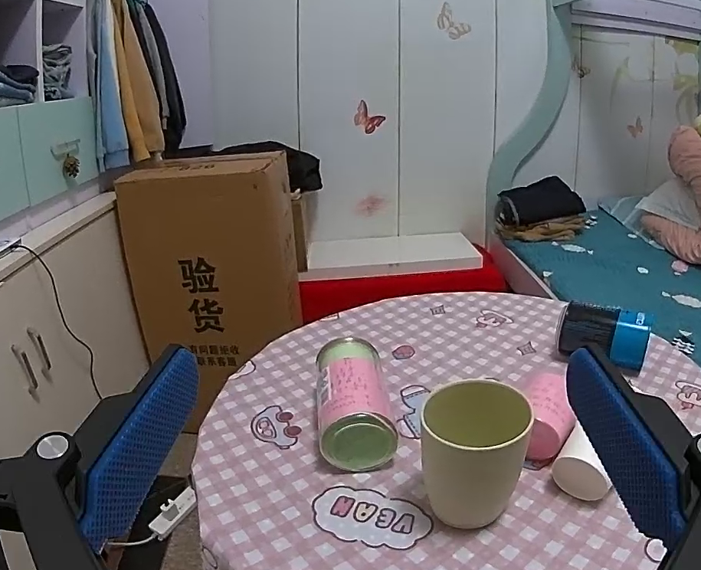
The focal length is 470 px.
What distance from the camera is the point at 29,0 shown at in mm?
802

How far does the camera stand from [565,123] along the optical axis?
176.6 cm

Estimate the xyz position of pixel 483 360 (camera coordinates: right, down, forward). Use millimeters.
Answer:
(157, 93, 544)

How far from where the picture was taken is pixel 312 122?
1.754 m

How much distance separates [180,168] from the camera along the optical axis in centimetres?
120.8

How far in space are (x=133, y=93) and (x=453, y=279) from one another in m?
1.224

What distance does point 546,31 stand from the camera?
1.613 metres

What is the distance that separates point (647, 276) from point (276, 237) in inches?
45.61

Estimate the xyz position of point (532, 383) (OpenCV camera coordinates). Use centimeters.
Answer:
(16.6, 9.6, 41.0)

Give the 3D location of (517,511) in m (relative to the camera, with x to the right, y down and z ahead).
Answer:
(0.130, 0.189, 0.335)

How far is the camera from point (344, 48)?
5.380 feet

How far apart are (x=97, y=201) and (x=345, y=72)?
104.6 centimetres

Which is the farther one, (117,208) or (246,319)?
(246,319)

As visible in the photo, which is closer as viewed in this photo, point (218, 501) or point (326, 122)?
point (218, 501)

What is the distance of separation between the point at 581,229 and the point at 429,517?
5.447ft

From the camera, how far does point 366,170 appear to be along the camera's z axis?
1838mm

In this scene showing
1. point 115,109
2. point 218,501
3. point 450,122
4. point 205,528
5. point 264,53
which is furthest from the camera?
point 450,122

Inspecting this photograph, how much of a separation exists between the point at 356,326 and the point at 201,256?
0.685 m

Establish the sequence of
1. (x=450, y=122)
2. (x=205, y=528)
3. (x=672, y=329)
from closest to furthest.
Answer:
(x=205, y=528) → (x=672, y=329) → (x=450, y=122)

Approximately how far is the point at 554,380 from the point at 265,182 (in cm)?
89.2

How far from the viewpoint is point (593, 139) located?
1796 millimetres

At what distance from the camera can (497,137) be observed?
1799mm

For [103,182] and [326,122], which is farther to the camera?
[326,122]
